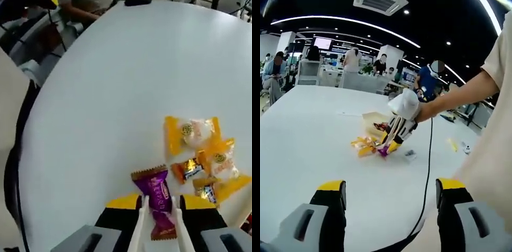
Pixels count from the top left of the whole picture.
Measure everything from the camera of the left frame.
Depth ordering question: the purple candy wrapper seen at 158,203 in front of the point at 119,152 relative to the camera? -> Yes
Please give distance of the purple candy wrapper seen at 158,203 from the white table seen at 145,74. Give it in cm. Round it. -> Roughly 18 cm
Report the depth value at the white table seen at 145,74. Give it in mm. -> Roughly 209 mm
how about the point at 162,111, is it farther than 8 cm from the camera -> Yes
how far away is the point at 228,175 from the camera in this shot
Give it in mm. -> Roughly 115 mm
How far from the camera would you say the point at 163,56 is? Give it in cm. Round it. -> Roughly 22 cm
